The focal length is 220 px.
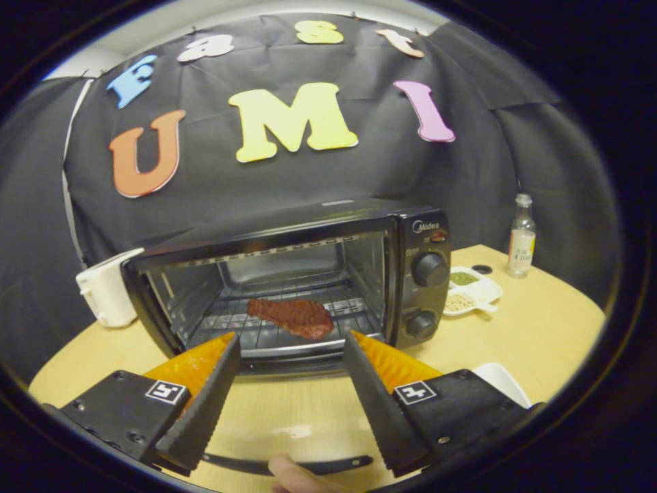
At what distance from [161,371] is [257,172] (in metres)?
0.57

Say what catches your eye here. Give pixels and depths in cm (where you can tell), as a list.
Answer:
- white appliance (107, 294)
- door (283, 405): 17.4 cm
- counter (536, 329)
- food (291, 318): 24.4 cm
- small bottle (521, 235)
- toaster oven (290, 288): 37.4 cm

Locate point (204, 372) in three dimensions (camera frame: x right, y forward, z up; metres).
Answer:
(-0.058, 0.078, -0.072)

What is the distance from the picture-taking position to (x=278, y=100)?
511 mm

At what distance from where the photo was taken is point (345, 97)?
538 millimetres

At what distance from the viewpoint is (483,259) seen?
0.48 m

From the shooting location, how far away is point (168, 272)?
0.695 ft

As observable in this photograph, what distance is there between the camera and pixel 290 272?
417mm

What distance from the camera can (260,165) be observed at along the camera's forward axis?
21.07 inches

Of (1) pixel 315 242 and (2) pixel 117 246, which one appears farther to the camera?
(2) pixel 117 246

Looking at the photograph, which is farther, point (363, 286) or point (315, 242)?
point (363, 286)

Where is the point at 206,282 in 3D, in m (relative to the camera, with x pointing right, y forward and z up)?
(-0.196, 0.313, -0.067)

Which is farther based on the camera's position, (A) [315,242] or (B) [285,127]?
(B) [285,127]

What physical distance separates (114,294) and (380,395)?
0.53 metres

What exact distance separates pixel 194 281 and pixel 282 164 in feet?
1.38

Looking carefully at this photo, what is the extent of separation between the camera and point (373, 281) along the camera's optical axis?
0.821 ft

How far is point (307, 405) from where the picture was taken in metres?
0.17

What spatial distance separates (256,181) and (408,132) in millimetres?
500
